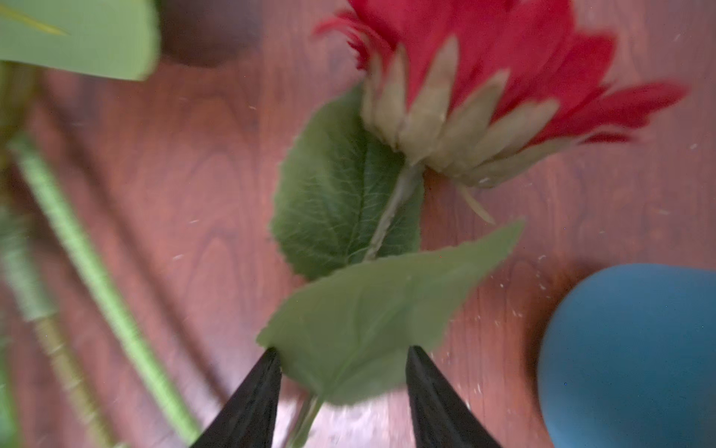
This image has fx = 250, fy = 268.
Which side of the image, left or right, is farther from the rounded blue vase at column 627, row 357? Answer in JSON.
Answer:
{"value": "left"}
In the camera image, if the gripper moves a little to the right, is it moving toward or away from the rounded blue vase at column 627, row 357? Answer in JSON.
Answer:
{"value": "toward"}
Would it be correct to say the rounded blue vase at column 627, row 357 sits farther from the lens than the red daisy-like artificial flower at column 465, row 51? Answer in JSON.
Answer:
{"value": "yes"}
